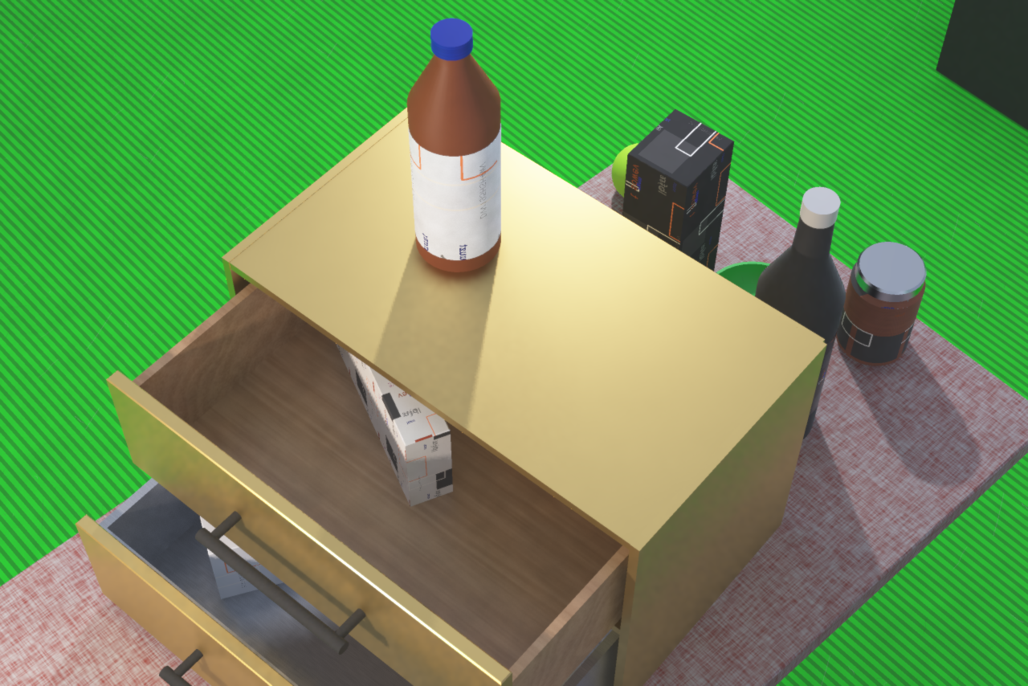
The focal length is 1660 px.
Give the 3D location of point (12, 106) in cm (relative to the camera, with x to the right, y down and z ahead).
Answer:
(-81.5, -38.4, 270.2)

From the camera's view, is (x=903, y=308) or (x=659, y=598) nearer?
(x=659, y=598)

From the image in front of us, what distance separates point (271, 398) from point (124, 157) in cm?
133.4

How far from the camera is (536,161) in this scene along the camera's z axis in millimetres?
2633

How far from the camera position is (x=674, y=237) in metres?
1.535

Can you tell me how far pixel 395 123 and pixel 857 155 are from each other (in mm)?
1378

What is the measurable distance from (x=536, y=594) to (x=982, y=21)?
1659 millimetres

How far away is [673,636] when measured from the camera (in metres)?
1.400

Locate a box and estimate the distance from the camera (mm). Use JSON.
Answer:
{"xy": [680, 185], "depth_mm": 1480}

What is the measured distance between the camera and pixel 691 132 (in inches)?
59.70

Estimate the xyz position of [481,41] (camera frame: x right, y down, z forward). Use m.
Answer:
(-0.055, -0.508, 2.800)

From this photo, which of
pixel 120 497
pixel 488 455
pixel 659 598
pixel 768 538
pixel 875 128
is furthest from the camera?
pixel 875 128

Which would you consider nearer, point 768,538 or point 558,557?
point 558,557

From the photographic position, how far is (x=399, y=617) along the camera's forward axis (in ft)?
3.861

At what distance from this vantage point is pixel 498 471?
4.491ft

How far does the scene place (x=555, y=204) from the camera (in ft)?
4.518

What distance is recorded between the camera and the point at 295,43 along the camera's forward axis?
2.795m

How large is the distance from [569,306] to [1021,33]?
152.8cm
